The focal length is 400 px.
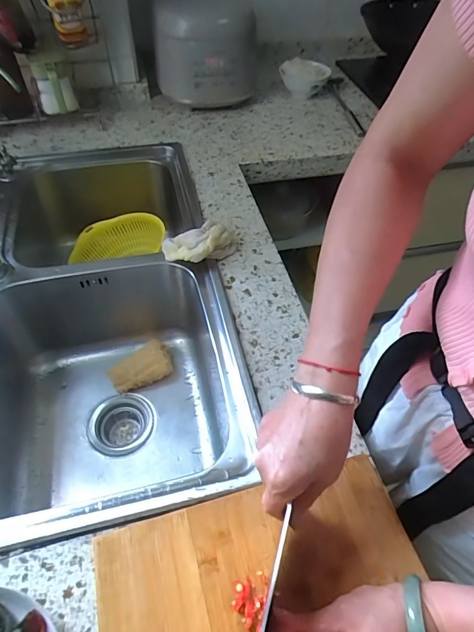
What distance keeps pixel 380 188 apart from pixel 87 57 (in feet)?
2.716

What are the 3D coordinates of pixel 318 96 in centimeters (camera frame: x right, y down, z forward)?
(21.4, -57.8, 105.2)

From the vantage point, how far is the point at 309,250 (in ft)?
4.157

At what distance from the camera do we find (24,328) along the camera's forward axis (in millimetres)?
672

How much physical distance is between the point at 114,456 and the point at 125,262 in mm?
320

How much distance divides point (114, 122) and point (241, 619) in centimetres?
95.1

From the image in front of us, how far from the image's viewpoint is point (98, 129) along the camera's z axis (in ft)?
2.933

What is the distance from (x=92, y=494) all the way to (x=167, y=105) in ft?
2.835

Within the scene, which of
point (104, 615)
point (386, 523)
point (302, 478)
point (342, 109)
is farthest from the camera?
point (342, 109)

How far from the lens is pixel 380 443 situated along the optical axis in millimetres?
471

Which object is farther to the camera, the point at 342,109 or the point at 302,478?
the point at 342,109

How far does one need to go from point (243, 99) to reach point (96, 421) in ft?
2.705

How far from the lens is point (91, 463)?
2.138 ft

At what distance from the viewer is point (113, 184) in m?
0.861

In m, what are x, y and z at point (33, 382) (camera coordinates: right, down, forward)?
(-0.358, 0.117, 0.704)

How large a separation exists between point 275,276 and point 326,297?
30.6 centimetres

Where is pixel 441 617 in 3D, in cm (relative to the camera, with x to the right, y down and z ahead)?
(15.7, 23.2, 30.7)

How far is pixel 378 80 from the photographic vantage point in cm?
114.1

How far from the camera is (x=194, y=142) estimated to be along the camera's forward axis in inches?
34.73

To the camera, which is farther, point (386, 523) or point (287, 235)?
point (287, 235)

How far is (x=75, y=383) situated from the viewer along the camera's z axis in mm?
740

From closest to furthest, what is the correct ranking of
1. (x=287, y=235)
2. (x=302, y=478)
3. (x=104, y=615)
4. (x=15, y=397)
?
1. (x=302, y=478)
2. (x=104, y=615)
3. (x=15, y=397)
4. (x=287, y=235)

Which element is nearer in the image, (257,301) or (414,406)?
(414,406)
